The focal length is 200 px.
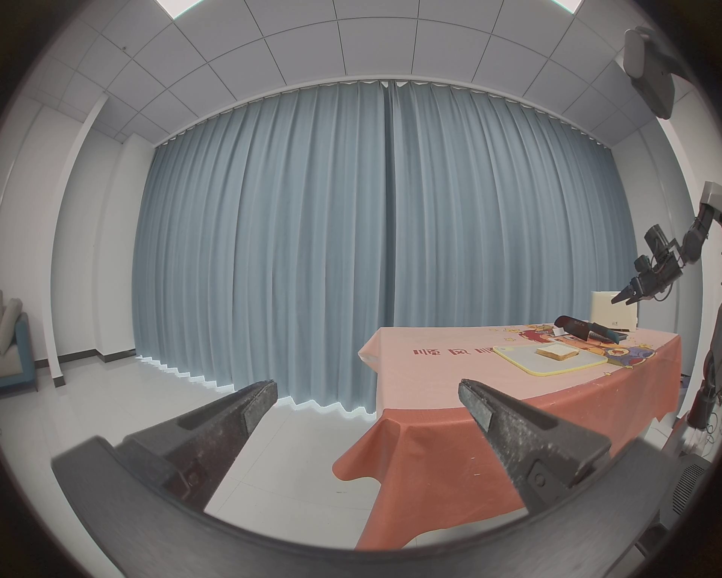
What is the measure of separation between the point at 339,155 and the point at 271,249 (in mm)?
876

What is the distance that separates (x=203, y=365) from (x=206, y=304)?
0.565 metres

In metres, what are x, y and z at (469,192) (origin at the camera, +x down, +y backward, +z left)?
(-0.696, -1.240, -0.798)

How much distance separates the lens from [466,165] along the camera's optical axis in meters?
1.242

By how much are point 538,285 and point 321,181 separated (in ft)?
6.045

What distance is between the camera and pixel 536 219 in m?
1.181

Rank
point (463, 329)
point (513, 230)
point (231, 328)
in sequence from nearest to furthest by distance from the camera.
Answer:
1. point (463, 329)
2. point (513, 230)
3. point (231, 328)

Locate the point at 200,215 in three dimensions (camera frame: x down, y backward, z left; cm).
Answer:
(-65.6, -141.5, 146.3)

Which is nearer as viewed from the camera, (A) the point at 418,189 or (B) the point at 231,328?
(A) the point at 418,189

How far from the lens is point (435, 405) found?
0.754 feet

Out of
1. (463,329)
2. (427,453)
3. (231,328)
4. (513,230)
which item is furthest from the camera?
(231,328)

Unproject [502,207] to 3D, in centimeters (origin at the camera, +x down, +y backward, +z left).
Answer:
(-59.4, -120.1, -105.3)

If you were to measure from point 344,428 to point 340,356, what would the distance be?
49.8 cm

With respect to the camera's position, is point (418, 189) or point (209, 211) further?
point (209, 211)

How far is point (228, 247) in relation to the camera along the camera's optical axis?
1384mm

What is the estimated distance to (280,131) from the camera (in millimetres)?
1376

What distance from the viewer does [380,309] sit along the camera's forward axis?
1254 mm

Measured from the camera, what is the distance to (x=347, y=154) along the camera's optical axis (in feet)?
4.267

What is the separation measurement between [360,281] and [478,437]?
1132 mm

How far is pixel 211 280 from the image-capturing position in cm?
139.6

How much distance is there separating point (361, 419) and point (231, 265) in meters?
1.528

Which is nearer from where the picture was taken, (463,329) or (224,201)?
(463,329)

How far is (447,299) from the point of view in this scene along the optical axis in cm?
128.0
